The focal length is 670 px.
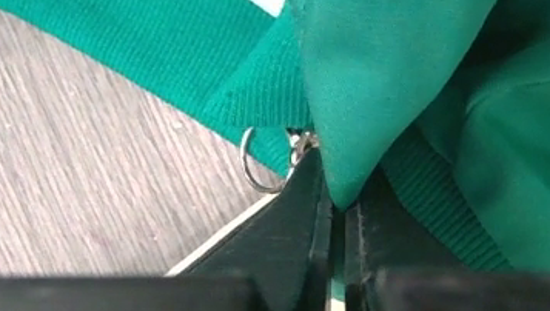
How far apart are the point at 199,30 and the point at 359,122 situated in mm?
100

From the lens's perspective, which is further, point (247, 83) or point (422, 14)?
point (247, 83)

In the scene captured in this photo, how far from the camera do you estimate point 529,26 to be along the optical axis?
129 millimetres

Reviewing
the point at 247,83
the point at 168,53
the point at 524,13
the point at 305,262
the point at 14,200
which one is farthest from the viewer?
the point at 14,200

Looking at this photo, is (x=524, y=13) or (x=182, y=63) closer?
(x=524, y=13)

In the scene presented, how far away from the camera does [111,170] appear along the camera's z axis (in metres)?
0.207

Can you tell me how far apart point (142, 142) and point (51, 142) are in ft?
0.096

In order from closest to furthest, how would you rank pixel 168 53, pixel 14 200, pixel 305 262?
1. pixel 305 262
2. pixel 168 53
3. pixel 14 200

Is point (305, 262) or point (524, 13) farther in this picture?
point (524, 13)

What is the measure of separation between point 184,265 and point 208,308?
6.73 inches

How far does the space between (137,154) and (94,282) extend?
6.70 inches

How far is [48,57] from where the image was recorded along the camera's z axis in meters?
0.207

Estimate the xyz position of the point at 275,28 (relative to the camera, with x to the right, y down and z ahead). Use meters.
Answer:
(0.000, -0.032, 0.165)

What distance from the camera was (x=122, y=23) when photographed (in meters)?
0.193

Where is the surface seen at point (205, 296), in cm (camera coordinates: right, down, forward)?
(-0.3, 0.7, 3.6)

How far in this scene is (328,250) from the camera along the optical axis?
0.095 meters

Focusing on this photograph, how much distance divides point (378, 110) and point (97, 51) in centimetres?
12.1

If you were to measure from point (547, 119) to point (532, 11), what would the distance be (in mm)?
22

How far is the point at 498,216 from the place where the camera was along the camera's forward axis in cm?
13.4

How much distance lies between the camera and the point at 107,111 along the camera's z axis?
0.671ft

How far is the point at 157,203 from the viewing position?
0.204 m

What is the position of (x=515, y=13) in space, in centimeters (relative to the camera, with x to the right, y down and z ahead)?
(5.0, -2.9, 13.1)

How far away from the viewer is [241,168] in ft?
0.644
